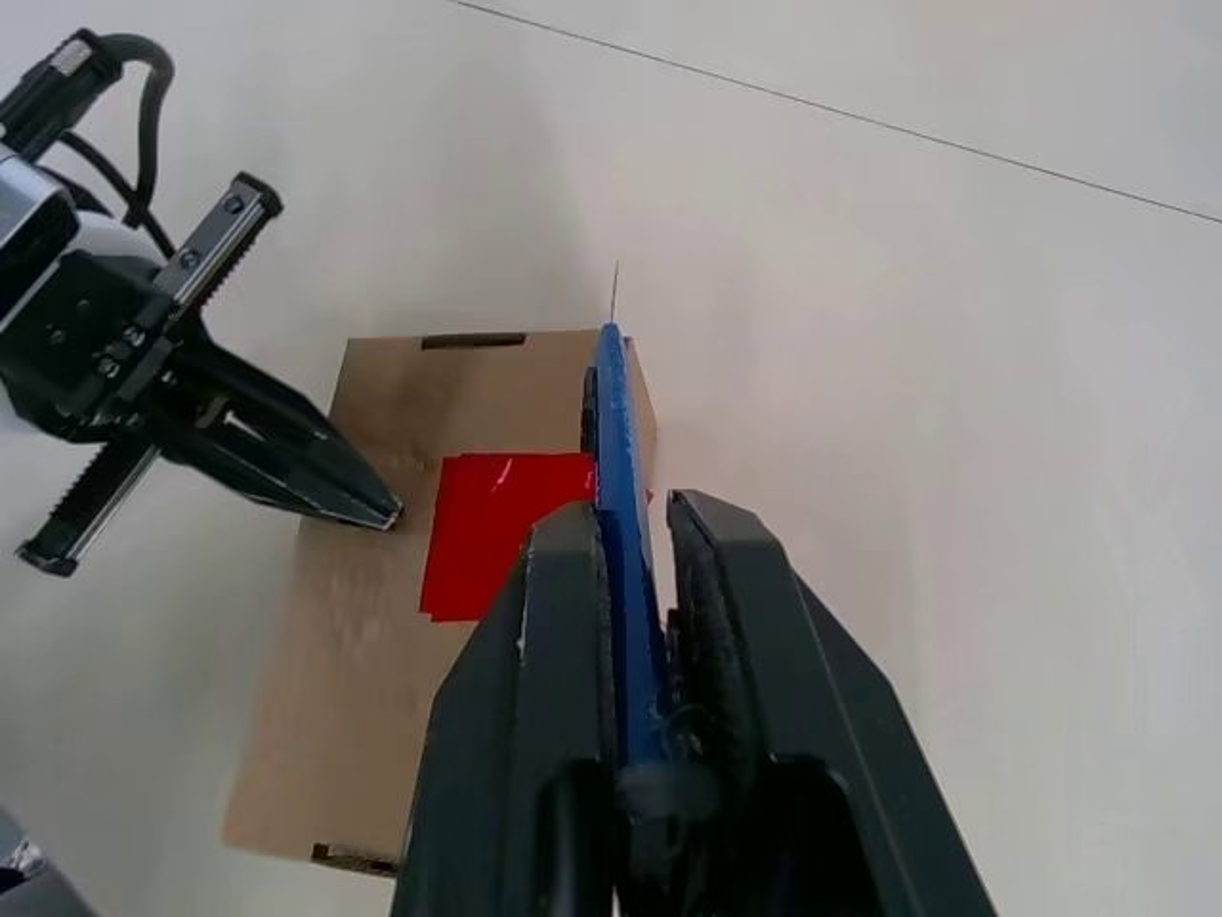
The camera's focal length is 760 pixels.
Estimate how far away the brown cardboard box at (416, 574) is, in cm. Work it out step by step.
Real span ≈ 14.3 cm
Edges: (341, 867), (478, 338)
Apparent span = √((478 − 341)² + (867 − 338)²) = 546 px
Depth = focal length × real span ÷ apparent span = 760 × 14.3 ÷ 546 = 19.9 cm
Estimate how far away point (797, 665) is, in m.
0.06
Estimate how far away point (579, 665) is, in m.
0.06
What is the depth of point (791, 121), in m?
0.31
